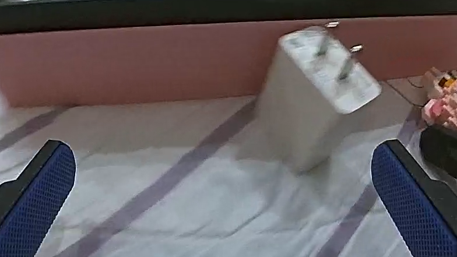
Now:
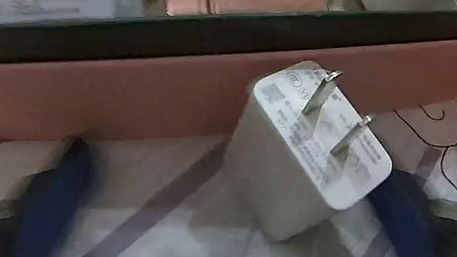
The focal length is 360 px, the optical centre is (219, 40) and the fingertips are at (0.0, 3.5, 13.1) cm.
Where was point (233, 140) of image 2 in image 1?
[263, 93]
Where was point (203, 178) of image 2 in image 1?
[242, 124]
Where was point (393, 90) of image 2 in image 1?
[380, 60]
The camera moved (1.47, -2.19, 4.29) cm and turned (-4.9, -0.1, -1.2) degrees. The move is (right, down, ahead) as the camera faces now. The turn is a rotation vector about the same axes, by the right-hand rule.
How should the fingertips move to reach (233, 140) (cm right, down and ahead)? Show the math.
Match in image 1: (263, 93)
Lens distortion: small
With the camera's turn undone = (263, 93) rotated by (4.9, 0.1, 1.2) degrees = (262, 63)
Disparity in y = 63 - 140 = -77 px
Pixels from centre = 63 - 40 = 23 px
Depth = (focal length * move down - pixels from centre * move ahead) / disparity = (360 * (-2.19) - 23 * 4.29) / (-77) = (-788.4 - 98.67) / (-77) = -887.07 / (-77) = 11.5 cm
Right of the camera = (x - centre x) * depth / focal length = (233 - 219) * 11.5 / 360 = 0.4 cm
Down from the camera = (y - centre y) * depth / focal length = (140 - 40) * 11.5 / 360 = 3.2 cm
From the fingertips = (right, down, depth) - fingertips = (0.4, 3.2, 11.5) - (0.0, 3.5, 13.1) = (0.4, -0.3, -1.6) cm
If I closed now, would that point be between the fingertips? yes
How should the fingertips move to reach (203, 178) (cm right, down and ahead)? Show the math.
Match in image 1: (242, 124)
Lens distortion: small
With the camera's turn undone = (242, 124) rotated by (4.9, 0.1, 1.2) degrees = (241, 93)
Disparity in y = 93 - 178 = -85 px
Pixels from centre = 93 - 40 = 53 px
Depth = (focal length * move down - pixels from centre * move ahead) / disparity = (360 * (-2.19) - 53 * 4.29) / (-85) = (-788.4 - 227.37) / (-85) = -1015.77 / (-85) = 12.0 cm
Right of the camera ~ -0.6 cm
Down from the camera ~ 4.9 cm
From the fingertips = (right, down, depth) - fingertips = (-0.6, 4.9, 12.0) - (0.0, 3.5, 13.1) = (-0.6, 1.4, -1.1) cm
If I closed now, would that point be between the fingertips? maybe
